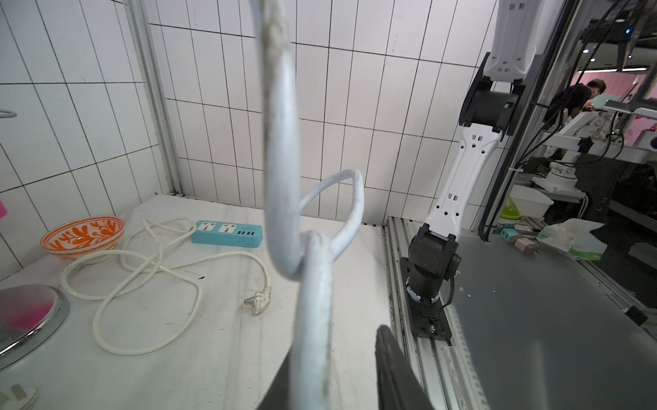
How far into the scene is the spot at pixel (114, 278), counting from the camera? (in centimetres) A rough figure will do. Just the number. 43
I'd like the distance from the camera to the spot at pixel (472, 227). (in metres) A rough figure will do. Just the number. 0.73
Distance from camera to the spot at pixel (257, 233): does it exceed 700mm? No
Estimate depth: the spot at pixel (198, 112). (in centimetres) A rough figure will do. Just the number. 65
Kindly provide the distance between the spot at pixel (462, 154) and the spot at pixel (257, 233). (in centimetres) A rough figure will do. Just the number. 46
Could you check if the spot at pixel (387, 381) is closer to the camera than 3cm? No
